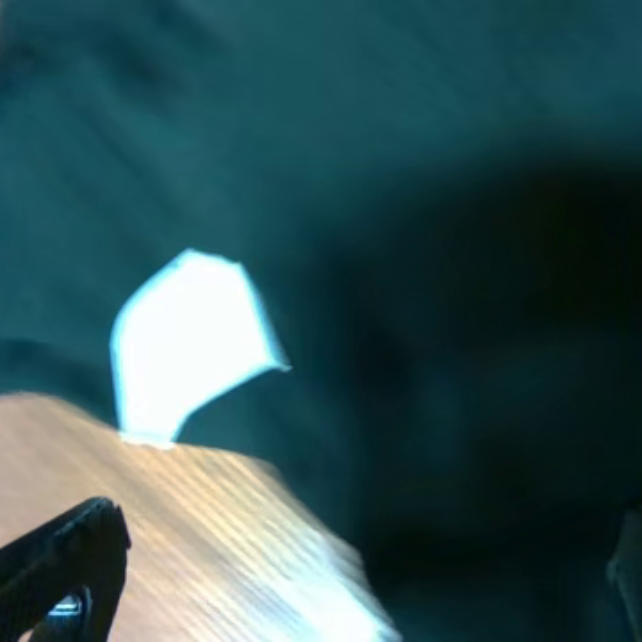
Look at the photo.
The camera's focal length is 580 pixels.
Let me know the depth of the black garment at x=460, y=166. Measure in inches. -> The black garment lies at roughly 5.5 inches from the camera.
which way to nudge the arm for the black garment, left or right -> With the gripper as reference, the black garment sits to the right.
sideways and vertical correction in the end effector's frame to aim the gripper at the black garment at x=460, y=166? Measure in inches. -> In the end effector's frame, pointing the fingers straight at the black garment at x=460, y=166 calls for a shift of 0.8 inches to the right and 1.8 inches up.
